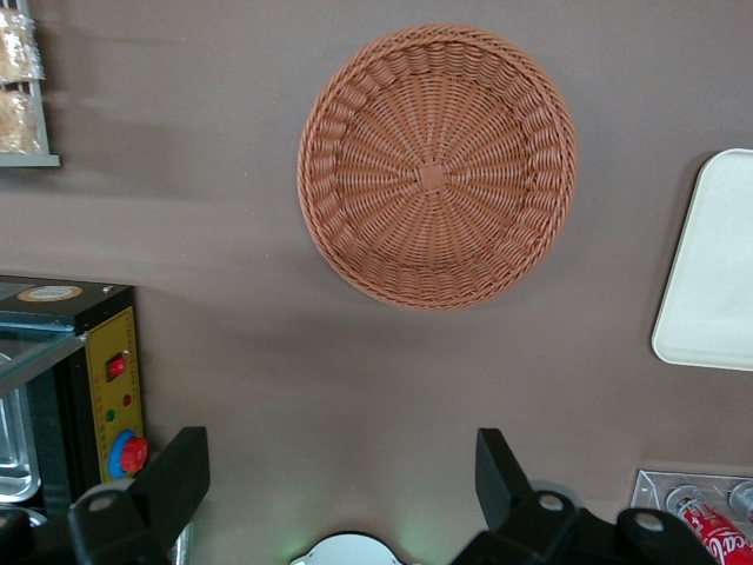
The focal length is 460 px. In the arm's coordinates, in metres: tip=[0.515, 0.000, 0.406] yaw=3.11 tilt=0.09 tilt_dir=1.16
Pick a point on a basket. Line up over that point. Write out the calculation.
Basket: at (437, 165)
Going straight down, the gripper lands at: (379, 249)
Gap right in the image ≈ 0.067 m
Gap up in the image ≈ 0.096 m
Image right, in the arm's axes = (cos(yaw), sin(yaw)) = (cos(3.11), sin(3.11)) = (-1.000, 0.032)
Image up, in the arm's axes = (-sin(yaw), cos(yaw)) = (-0.032, -1.000)
Move = gap right × image right + gap up × image up = 0.067 × (-1.000, 0.032) + 0.096 × (-0.032, -1.000) = (-0.070, -0.094) m
Target = tip + move = (0.515, 0.000) + (-0.070, -0.094) = (0.445, -0.094) m
Distance to move = √((-0.070)² + (-0.094)²) = 0.117 m
Lined up already (within 0.02 m)? 0.117 ≥ 0.02, so no
